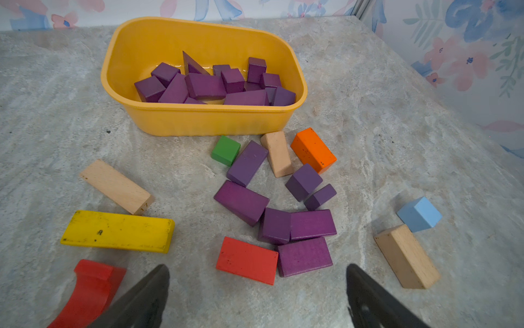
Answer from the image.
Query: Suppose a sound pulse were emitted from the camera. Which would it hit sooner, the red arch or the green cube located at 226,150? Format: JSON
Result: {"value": "the red arch"}
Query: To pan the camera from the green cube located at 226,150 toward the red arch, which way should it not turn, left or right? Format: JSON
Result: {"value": "right"}
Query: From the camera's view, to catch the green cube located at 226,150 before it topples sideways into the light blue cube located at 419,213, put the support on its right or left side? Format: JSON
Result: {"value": "right"}
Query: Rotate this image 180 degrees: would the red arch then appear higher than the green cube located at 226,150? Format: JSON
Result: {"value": "yes"}
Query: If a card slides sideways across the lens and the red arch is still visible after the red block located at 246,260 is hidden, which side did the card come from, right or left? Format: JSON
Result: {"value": "right"}
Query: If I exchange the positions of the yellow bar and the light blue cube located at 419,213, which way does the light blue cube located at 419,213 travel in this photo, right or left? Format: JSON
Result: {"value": "left"}
